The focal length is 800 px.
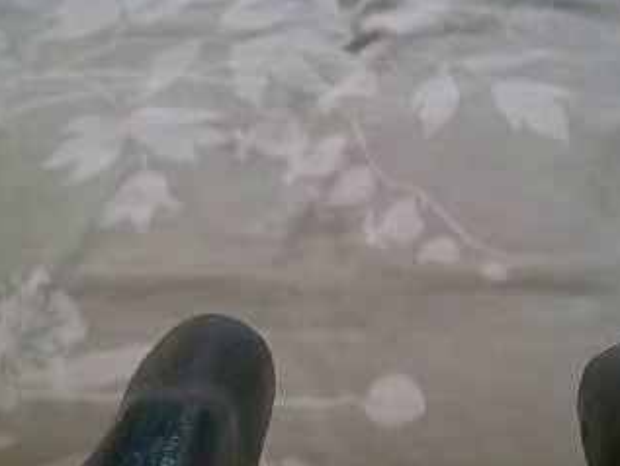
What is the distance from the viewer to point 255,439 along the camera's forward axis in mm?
88

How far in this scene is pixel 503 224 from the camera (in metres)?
0.32

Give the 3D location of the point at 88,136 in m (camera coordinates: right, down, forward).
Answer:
(-0.095, -0.040, 0.356)

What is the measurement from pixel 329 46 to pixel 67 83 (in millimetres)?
120

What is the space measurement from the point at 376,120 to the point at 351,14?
0.225 ft

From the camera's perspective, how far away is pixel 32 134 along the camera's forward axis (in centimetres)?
35.8

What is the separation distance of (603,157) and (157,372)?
28.8 cm

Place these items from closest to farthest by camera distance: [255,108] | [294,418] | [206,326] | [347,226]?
1. [206,326]
2. [294,418]
3. [347,226]
4. [255,108]

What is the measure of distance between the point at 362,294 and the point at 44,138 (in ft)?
0.52

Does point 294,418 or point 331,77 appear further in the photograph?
point 331,77

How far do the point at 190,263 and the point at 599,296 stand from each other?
6.26 inches

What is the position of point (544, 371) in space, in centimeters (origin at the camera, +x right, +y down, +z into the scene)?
(8.5, 5.0, 27.8)

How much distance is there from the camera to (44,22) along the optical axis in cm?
39.8

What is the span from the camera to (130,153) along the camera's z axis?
0.35 m

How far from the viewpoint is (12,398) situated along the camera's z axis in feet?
0.95

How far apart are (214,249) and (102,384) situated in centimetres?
6.8

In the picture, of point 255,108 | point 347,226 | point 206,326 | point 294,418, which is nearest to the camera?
point 206,326

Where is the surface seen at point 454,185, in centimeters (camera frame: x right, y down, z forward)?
(6.0, -1.9, 32.8)

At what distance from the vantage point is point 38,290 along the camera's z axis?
0.31 m

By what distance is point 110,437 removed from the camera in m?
0.07

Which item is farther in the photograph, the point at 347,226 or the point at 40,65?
the point at 40,65

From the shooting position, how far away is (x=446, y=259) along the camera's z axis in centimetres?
30.8
